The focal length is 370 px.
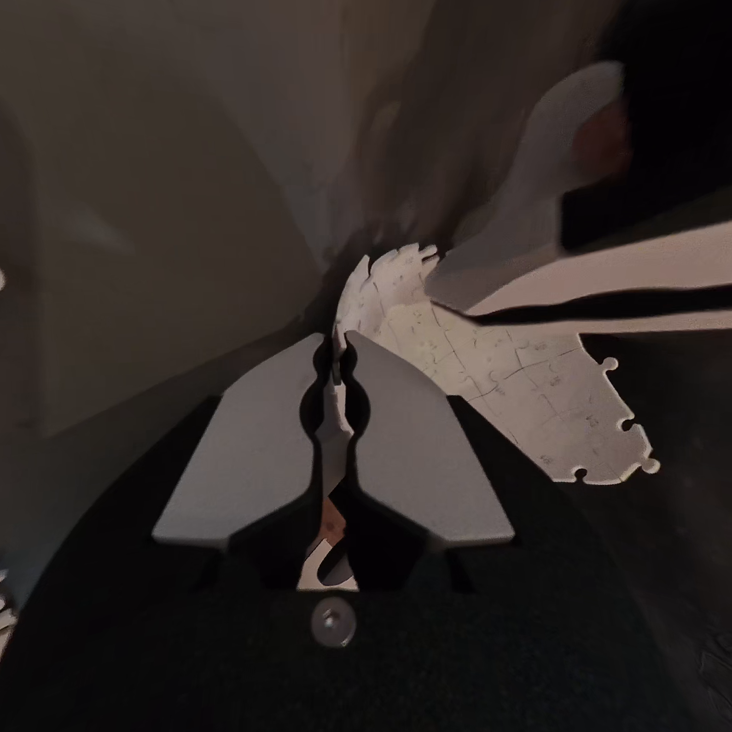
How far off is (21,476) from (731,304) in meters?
0.17

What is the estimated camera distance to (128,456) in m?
0.11

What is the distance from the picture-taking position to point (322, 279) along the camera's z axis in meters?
0.13

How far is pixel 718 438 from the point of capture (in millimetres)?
292

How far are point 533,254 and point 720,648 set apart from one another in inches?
13.58

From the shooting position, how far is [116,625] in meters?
0.05

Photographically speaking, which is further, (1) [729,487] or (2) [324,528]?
(2) [324,528]

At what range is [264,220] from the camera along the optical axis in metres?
0.10

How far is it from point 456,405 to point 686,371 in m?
0.31

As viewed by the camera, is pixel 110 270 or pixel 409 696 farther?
pixel 110 270

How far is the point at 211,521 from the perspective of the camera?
0.209 feet

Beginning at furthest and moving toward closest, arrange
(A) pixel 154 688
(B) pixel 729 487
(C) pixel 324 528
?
(C) pixel 324 528 → (B) pixel 729 487 → (A) pixel 154 688

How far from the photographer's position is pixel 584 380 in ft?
0.58

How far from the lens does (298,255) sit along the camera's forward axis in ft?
0.38

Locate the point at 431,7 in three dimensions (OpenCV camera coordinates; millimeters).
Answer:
(16, -95, 99)

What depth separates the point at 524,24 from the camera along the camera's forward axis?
0.437 feet

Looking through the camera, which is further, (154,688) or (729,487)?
(729,487)

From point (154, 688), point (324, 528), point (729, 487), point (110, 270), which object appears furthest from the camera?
point (324, 528)

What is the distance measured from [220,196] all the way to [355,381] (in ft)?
0.18

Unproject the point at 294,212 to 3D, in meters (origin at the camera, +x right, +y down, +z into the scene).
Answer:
(-0.021, -0.044, 0.104)

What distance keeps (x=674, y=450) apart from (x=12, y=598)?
398mm

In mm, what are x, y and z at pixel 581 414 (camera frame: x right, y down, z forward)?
(94, 22, 174)

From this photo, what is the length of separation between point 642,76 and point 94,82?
96 mm
